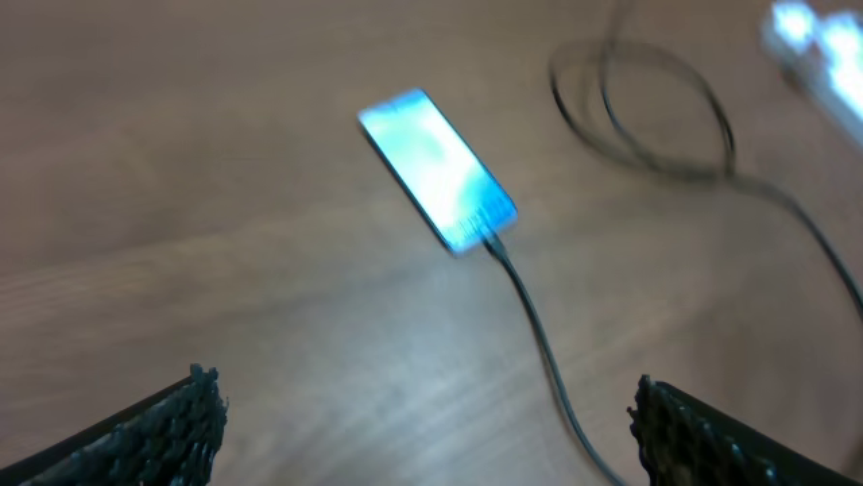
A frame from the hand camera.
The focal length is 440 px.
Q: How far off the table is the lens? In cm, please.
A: The lens's height over the table is 33.7 centimeters.
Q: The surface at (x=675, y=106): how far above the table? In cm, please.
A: The surface at (x=675, y=106) is 0.0 centimeters above the table.
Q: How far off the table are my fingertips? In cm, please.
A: The tool tip's height over the table is 23.8 centimeters.
